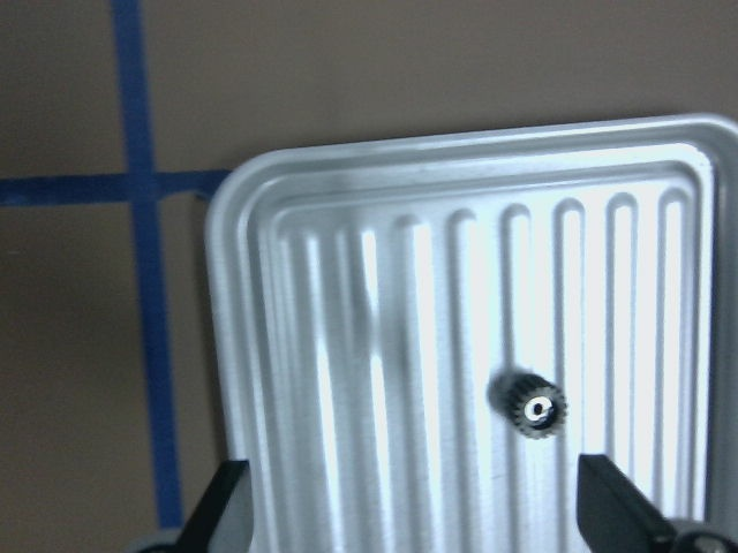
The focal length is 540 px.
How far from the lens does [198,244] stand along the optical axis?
0.642 ft

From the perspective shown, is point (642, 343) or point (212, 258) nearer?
point (212, 258)

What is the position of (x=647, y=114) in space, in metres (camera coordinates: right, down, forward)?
(0.104, -0.062, 0.201)

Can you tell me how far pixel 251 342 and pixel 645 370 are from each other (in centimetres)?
15.6

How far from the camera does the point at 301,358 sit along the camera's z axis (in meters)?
0.203

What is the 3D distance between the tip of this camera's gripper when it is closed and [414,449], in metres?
0.053

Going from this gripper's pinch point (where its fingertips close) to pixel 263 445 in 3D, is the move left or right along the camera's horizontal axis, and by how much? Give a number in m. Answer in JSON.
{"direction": "left", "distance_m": 0.053}

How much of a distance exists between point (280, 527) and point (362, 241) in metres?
0.117

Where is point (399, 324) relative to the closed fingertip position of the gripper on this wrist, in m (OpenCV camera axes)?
(-0.001, -0.040, 0.044)

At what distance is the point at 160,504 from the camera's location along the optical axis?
209 millimetres

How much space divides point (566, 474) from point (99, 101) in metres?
0.227

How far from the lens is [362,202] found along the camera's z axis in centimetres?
19.6

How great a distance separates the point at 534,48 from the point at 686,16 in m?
0.059

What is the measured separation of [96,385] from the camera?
20.0 centimetres

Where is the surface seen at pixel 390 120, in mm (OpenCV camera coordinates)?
(7, -58, 195)

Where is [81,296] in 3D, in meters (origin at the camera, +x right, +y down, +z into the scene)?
(-0.106, 0.007, 0.195)

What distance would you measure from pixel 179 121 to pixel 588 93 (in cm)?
14.9

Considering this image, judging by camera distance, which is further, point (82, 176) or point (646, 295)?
point (646, 295)

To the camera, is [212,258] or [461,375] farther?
[461,375]

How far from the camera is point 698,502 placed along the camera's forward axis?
9.00 inches

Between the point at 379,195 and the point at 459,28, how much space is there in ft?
0.216

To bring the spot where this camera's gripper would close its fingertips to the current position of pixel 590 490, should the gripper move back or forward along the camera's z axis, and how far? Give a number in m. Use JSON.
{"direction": "back", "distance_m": 0.024}

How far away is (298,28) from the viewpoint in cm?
18.8

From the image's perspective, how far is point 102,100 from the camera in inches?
7.30

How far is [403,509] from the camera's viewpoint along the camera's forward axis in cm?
21.5
